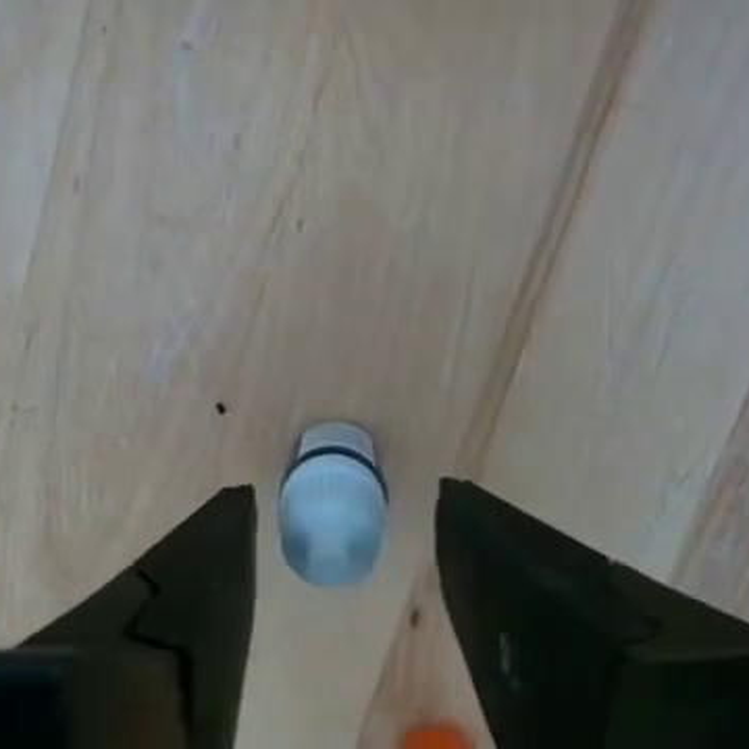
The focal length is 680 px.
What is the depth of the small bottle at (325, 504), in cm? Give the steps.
Real size ≈ 1.7 cm
Edge pixels: (279, 504), (385, 504)
Size in the image = 385 - 279 = 106 px
Distance from the camera = focal length × real size / size in the image = 680 × 1.7 / 106 = 10.9 cm
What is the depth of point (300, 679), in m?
0.141
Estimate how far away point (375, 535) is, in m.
0.107
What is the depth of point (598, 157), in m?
0.119
